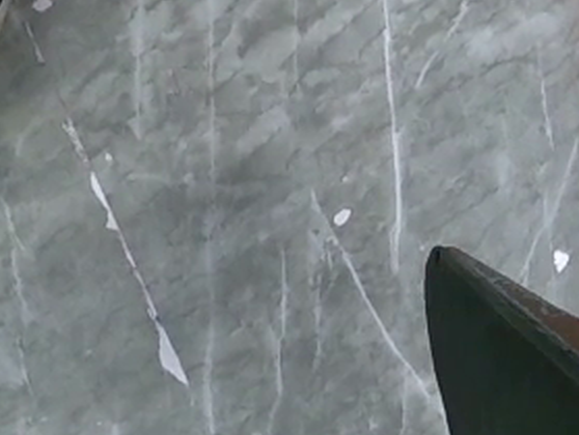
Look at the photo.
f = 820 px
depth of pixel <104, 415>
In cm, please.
Roughly 29.8 cm.
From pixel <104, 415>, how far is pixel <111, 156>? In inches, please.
Somewhere around 3.7 in.
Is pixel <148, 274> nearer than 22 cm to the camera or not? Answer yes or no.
no
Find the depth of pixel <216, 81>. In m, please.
Approximately 0.312 m.
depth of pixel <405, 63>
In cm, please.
It's 34.1 cm away.
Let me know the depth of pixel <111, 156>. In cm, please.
Looks like 29.7 cm.
